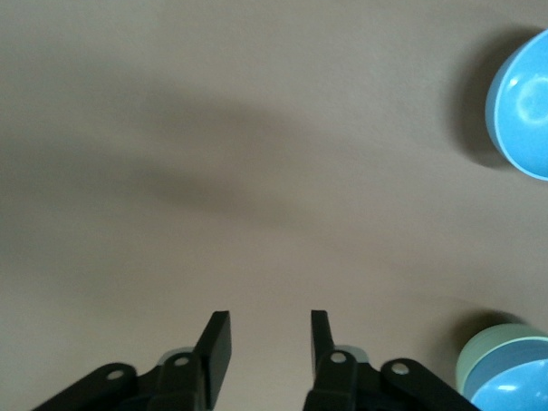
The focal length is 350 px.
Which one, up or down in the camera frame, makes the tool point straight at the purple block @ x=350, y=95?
not in this picture

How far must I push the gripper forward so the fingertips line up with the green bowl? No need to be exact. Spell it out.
two hundred twelve millimetres

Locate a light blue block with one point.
not in this picture

